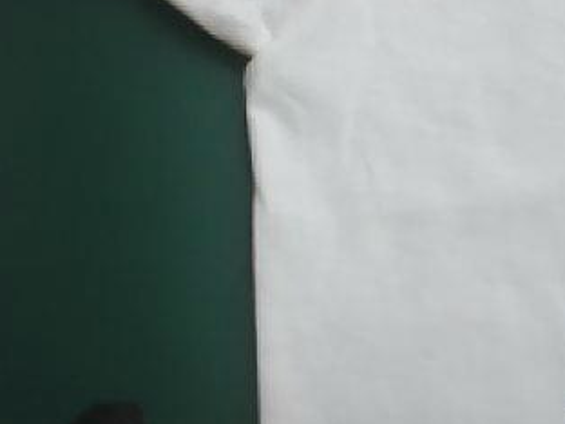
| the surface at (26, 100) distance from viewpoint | 208 millimeters |
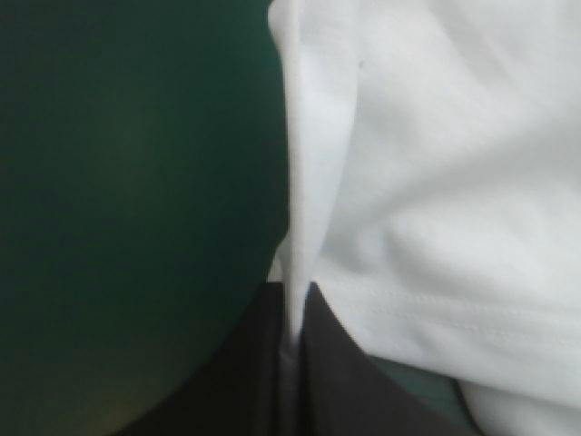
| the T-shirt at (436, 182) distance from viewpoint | 166 millimeters |
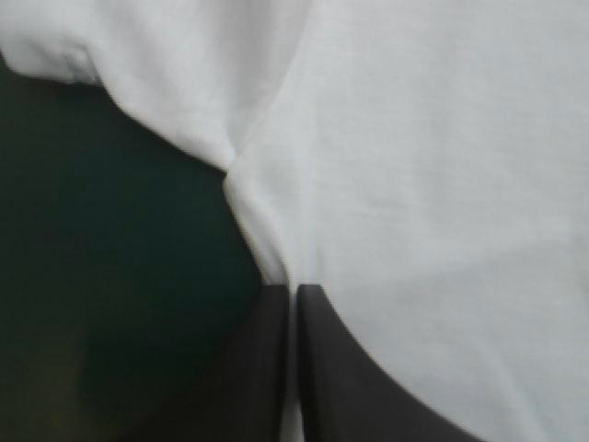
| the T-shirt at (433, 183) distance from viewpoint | 130 millimeters |
